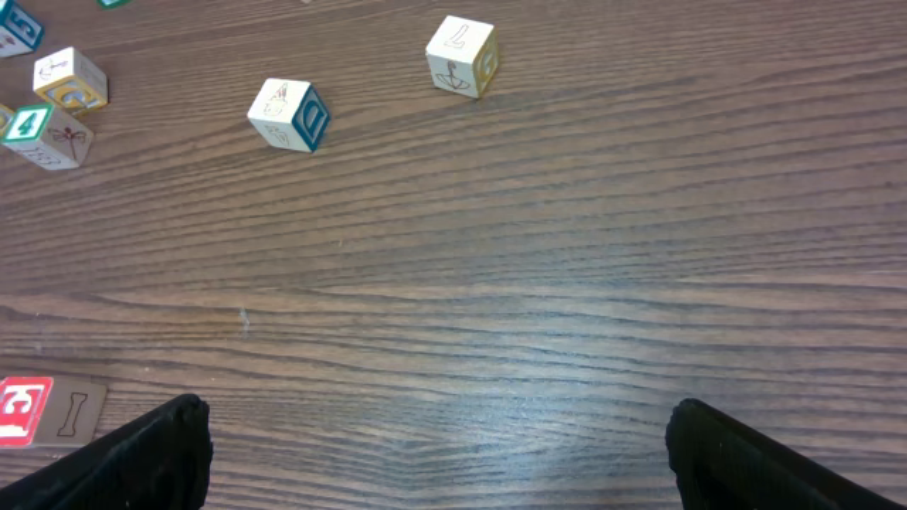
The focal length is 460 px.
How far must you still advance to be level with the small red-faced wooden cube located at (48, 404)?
The small red-faced wooden cube located at (48, 404): 9.1 cm.
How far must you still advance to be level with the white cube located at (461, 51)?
The white cube located at (461, 51): 20.5 cm.
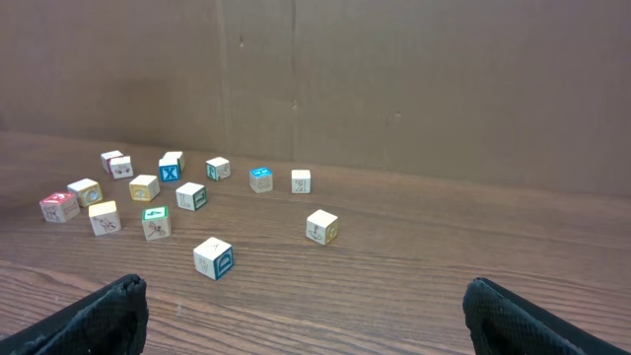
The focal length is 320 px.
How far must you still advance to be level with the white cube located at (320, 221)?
The white cube located at (320, 221): 27.4 cm.
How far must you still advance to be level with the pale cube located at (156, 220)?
The pale cube located at (156, 220): 26.9 cm.
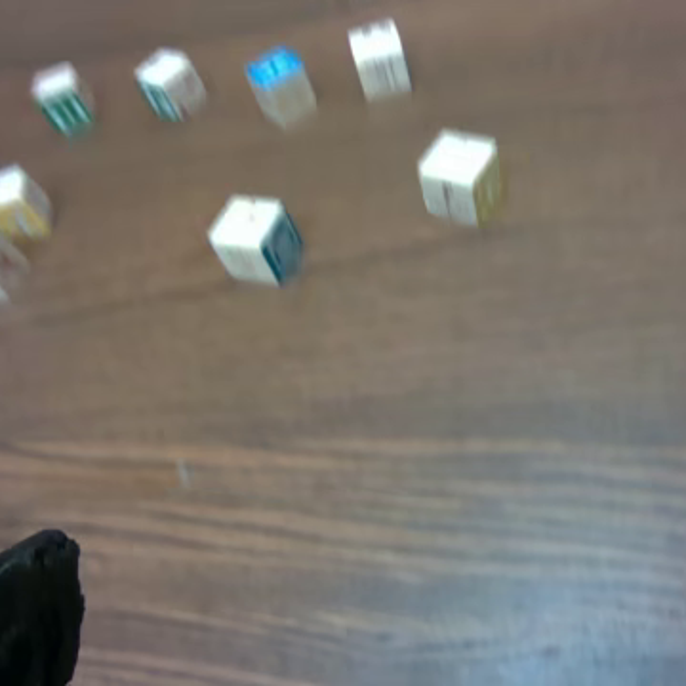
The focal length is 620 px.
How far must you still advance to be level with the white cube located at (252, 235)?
The white cube located at (252, 235): 22.5 cm.
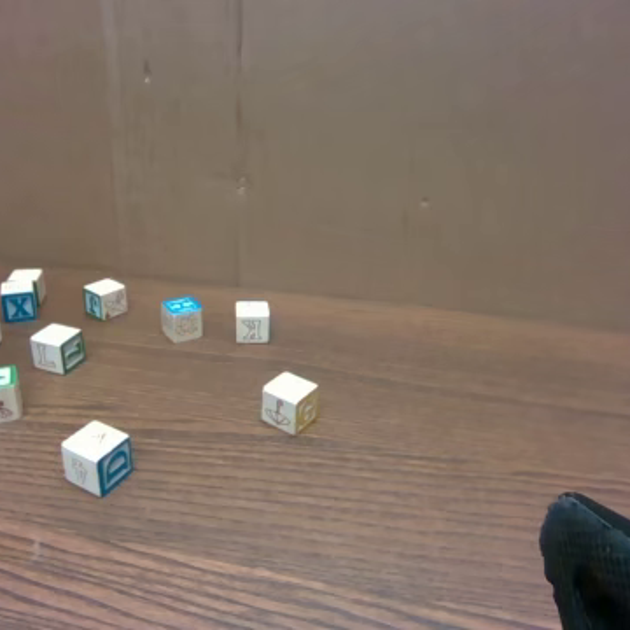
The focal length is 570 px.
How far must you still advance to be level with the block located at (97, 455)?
The block located at (97, 455): 20.1 cm.
